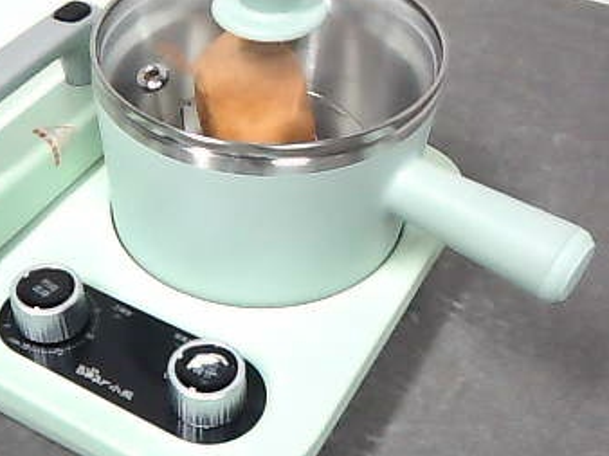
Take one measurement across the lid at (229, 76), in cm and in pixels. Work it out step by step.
Real size ≈ 15.2 cm
Endpoints: (114, 120), (421, 4)
Apparent size = √((421 − 114)² + (120 − 4)²) = 328 px
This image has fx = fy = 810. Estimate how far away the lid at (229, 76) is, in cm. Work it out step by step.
Depth = focal length × real size ÷ apparent size = 810 × 15.2 ÷ 328 = 37.5 cm
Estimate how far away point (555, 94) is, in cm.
57.8
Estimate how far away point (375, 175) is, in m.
0.336
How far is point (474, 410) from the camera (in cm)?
40.9
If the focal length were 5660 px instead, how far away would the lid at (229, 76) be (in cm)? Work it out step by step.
Depth = focal length × real size ÷ apparent size = 5660 × 15.2 ÷ 328 = 262.3 cm
